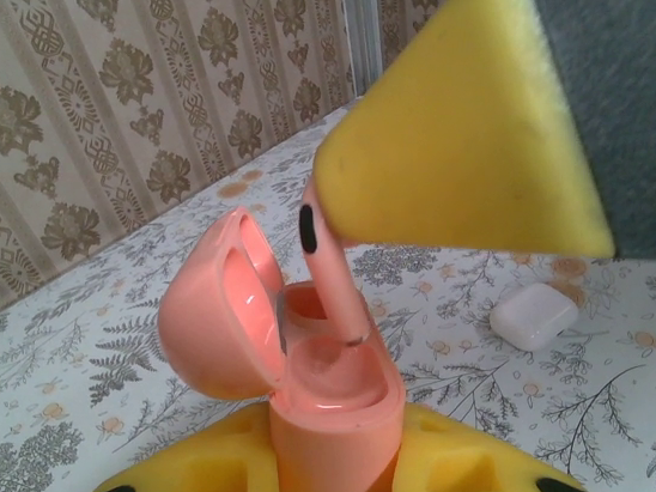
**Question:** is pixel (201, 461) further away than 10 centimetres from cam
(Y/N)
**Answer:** N

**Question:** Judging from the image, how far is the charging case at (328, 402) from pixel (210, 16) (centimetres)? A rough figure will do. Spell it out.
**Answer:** sixty-five centimetres

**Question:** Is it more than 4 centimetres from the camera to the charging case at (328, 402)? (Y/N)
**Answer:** Y

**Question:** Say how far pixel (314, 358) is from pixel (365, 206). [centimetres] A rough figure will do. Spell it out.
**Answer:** three centimetres

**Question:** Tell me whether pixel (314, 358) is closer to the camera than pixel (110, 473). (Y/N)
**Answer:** Y

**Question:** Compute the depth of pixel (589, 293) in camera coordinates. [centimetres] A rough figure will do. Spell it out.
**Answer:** thirty-seven centimetres

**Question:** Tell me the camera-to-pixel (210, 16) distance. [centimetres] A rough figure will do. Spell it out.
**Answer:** sixty-one centimetres

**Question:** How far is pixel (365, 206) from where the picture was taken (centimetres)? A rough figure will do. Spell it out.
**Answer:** seven centimetres

